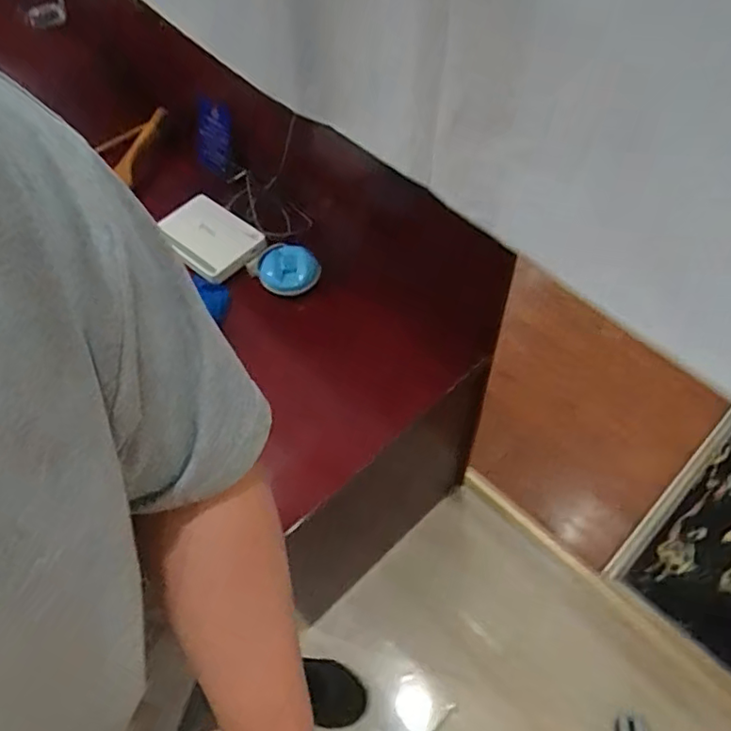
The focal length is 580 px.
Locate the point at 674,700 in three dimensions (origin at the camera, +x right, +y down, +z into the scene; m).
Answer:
(0.646, 0.699, 1.216)

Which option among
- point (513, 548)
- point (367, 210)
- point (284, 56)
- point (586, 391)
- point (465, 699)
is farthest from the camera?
point (586, 391)

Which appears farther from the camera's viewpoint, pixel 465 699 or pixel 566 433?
pixel 566 433

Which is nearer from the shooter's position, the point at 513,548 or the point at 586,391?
the point at 513,548

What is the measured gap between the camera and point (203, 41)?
3.016 ft

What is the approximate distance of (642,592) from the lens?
4.526 feet

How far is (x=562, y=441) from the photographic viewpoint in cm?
166.8

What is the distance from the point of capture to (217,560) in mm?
414

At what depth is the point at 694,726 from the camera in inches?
46.90

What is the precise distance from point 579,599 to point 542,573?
0.097 meters

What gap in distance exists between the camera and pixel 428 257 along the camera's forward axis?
109.3 cm

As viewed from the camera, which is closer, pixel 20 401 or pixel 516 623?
pixel 20 401

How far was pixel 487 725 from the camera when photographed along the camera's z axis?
1.241 m

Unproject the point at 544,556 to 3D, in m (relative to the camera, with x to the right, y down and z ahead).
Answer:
(0.435, 0.462, 1.413)

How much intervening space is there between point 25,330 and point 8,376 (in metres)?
0.019

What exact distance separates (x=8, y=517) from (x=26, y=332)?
77 mm

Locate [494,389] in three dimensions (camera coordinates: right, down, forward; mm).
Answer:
(384, 72, 1742)

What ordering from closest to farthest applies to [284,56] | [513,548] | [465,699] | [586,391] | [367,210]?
[284,56], [367,210], [465,699], [513,548], [586,391]

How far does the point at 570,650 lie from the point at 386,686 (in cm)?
41.8

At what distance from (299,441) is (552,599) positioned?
70.4 cm

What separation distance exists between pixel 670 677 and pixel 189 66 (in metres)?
1.710

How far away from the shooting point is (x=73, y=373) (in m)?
0.249

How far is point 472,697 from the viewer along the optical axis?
4.205 ft
